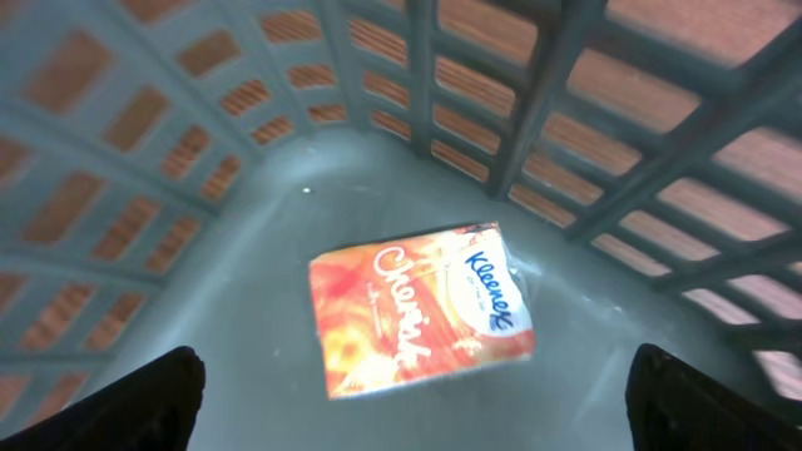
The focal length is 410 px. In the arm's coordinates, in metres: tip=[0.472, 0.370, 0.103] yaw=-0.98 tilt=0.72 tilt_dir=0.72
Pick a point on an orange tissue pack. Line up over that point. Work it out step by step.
Orange tissue pack: at (421, 315)
Where the gripper would land: (414, 358)
Error right in the picture ≈ 0.003 m
Error up in the picture ≈ 0.015 m
Picture right, in the arm's axes = (cos(yaw), sin(yaw)) = (cos(-0.98), sin(-0.98)) = (0.557, -0.830)
Picture up, in the arm's axes = (-sin(yaw), cos(yaw)) = (0.830, 0.557)
Move = error right × picture right + error up × picture up = 0.003 × (0.557, -0.830) + 0.015 × (0.830, 0.557) = (0.014, 0.006) m
Goal = tip + move = (0.472, 0.370) + (0.014, 0.006) = (0.486, 0.376) m
Distance to move = √(0.014² + 0.006²) = 0.015 m
Lined up already (within 0.02 m)? 0.015 < 0.02, so yes
